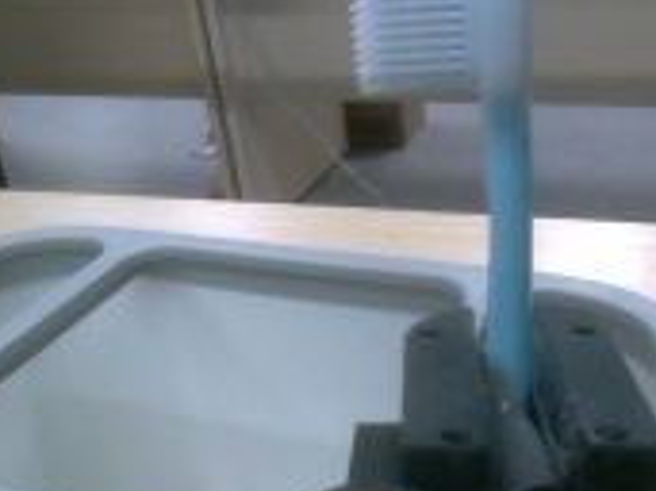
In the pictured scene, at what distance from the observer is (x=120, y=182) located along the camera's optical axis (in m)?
2.374

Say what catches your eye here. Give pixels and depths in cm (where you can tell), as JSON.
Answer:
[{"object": "blue toothbrush", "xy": [496, 224]}, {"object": "holder box", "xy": [90, 420], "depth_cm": 17.9}]

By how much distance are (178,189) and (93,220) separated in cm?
183.3

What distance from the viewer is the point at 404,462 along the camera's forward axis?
7.5 cm

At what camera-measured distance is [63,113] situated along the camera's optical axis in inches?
118.38

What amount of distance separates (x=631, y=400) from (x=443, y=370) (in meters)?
0.020

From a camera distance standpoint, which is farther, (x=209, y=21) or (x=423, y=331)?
(x=209, y=21)

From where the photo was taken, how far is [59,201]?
0.518 m

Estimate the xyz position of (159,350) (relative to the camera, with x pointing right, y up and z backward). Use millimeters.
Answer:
(-36, -23, -184)

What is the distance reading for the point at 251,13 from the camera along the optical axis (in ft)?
5.544

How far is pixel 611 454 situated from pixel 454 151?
2.230 metres

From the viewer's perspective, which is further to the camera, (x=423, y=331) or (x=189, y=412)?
(x=189, y=412)

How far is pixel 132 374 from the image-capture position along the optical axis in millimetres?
183

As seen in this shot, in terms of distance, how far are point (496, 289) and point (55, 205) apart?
45.6 cm

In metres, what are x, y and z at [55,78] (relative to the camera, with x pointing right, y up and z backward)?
(-0.585, 0.359, -1.941)

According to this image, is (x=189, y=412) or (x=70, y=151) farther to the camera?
(x=70, y=151)

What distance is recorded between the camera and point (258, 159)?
1876 millimetres

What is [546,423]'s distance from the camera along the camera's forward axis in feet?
0.282
